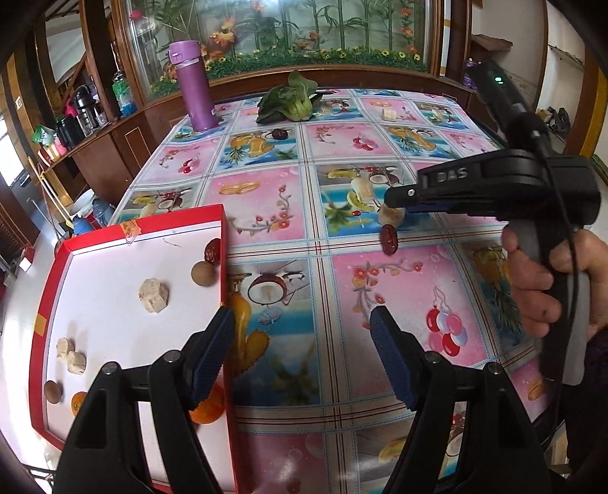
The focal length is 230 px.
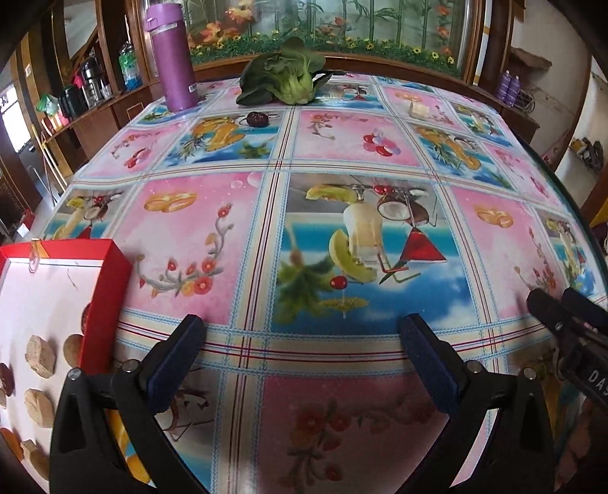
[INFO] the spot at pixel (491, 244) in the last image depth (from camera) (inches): 5.6
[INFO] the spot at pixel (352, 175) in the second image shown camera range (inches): 7.2
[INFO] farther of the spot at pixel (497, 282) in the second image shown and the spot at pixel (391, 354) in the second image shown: spot at pixel (497, 282) in the second image shown
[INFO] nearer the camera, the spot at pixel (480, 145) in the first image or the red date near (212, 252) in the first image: red date near (212, 252) in the first image
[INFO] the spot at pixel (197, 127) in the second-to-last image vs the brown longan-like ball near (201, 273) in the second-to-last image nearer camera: brown longan-like ball near (201, 273) in the second-to-last image
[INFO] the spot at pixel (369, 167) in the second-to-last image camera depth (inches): 11.7
